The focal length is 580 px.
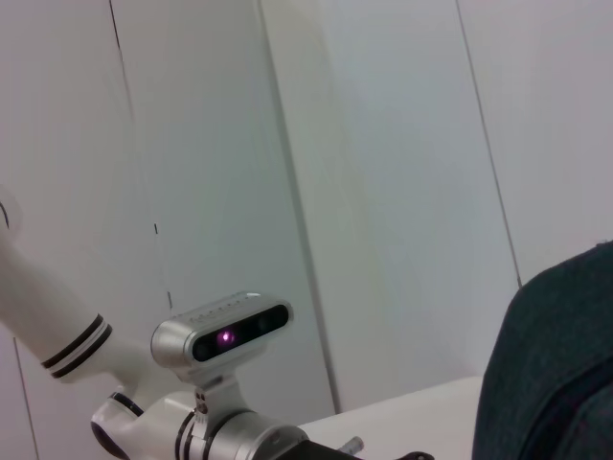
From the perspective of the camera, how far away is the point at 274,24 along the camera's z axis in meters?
1.334

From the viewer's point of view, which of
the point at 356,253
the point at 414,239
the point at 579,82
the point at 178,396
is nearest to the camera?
the point at 178,396

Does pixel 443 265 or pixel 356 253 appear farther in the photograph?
pixel 356 253

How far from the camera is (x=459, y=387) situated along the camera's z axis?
84.8cm

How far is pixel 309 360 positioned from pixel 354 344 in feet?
0.542

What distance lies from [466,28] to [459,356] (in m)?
0.470

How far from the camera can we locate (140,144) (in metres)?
1.306

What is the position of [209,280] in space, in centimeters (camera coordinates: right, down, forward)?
(-23.7, 10.9, 132.0)

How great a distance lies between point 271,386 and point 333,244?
0.369 meters

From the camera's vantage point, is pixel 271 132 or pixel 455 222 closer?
pixel 455 222

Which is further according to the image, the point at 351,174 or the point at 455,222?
the point at 351,174

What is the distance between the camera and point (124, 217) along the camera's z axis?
4.208 feet

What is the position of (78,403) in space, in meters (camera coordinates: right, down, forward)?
(-0.493, 0.359, 1.227)

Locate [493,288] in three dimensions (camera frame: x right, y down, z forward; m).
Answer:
(0.239, 0.075, 0.771)

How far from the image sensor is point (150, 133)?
131.5cm

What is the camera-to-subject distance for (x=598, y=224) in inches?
23.21

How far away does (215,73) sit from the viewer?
53.76 inches

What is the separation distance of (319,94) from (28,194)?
647mm

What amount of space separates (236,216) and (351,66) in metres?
0.486

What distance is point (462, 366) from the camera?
34.82 inches

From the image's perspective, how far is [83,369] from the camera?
469mm

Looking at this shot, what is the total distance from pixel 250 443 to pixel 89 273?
38.74 inches

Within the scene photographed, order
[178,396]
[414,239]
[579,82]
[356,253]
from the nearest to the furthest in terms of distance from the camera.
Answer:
[178,396], [579,82], [414,239], [356,253]
